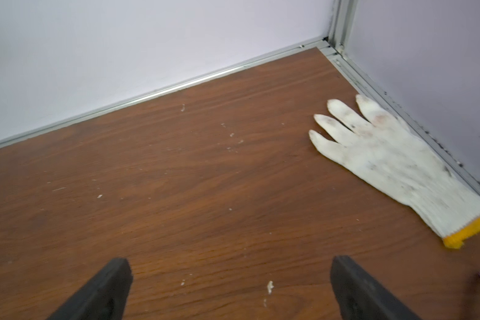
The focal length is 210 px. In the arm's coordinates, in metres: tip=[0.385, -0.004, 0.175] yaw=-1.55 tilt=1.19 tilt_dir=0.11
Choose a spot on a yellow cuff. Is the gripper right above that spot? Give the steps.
Yellow cuff: at (454, 240)
Spot straight below the gripper: (254, 305)
Error right in the image: about 0.208 m
Error up in the image: about 0.048 m
Image right, in the arm's axes = (cos(yaw), sin(yaw)) = (cos(-1.55), sin(-1.55)) = (0.021, -1.000)
Image up, in the arm's axes = (-sin(yaw), cos(yaw)) = (1.000, 0.021)
Move = error right * image right + error up * image up = 0.208 * (0.021, -1.000) + 0.048 * (1.000, 0.021) = (0.052, -0.207) m
Goal = tip + move = (0.385, -0.004) + (0.052, -0.207) = (0.437, -0.211) m
Length of the move = sqrt(0.052^2 + (-0.207)^2) = 0.213 m
Lined up (within 0.02 m)? 0.213 >= 0.02, so no
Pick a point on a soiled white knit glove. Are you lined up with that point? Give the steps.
Soiled white knit glove: at (376, 147)
Spot straight below the gripper: (254, 305)
Error right in the image: about 0.184 m
Error up in the image: about 0.163 m
Image right, in the arm's axes = (cos(yaw), sin(yaw)) = (cos(-1.55), sin(-1.55)) = (0.021, -1.000)
Image up, in the arm's axes = (-sin(yaw), cos(yaw)) = (1.000, 0.021)
Move = error right * image right + error up * image up = 0.184 * (0.021, -1.000) + 0.163 * (1.000, 0.021) = (0.167, -0.181) m
Goal = tip + move = (0.385, -0.004) + (0.167, -0.181) = (0.552, -0.185) m
Length of the move = sqrt(0.167^2 + (-0.181)^2) = 0.246 m
Lined up (within 0.02 m)? 0.246 >= 0.02, so no
